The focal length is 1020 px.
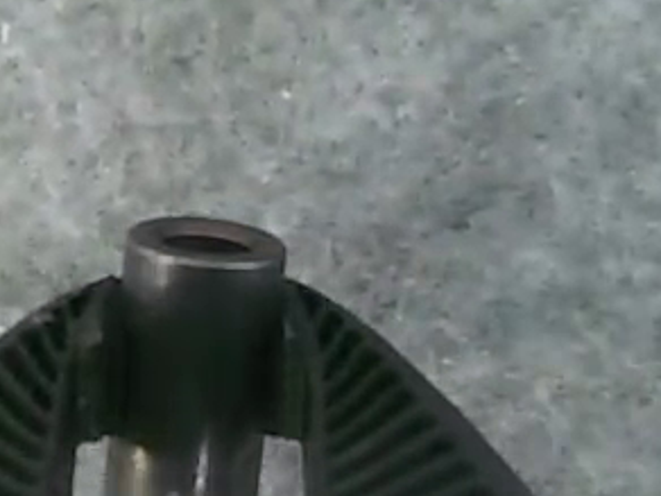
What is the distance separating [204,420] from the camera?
11.8cm

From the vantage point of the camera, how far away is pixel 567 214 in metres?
0.136

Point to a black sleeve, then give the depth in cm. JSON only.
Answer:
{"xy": [193, 397], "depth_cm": 11.7}

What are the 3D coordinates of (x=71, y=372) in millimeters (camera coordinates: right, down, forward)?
(-28, 14, 111)

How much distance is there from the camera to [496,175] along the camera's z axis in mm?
136

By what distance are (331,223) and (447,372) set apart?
25mm

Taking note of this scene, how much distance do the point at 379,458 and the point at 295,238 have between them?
4.7cm

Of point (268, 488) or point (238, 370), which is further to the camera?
point (268, 488)

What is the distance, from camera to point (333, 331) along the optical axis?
0.119 meters

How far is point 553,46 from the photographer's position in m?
0.133

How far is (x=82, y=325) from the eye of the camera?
118mm

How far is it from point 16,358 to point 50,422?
0.011 meters

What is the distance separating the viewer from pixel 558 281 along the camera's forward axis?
0.137 metres

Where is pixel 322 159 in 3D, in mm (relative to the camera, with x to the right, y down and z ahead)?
(-1, -12, 138)

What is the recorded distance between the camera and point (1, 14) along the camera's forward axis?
0.461ft

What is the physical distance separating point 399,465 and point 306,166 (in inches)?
2.03
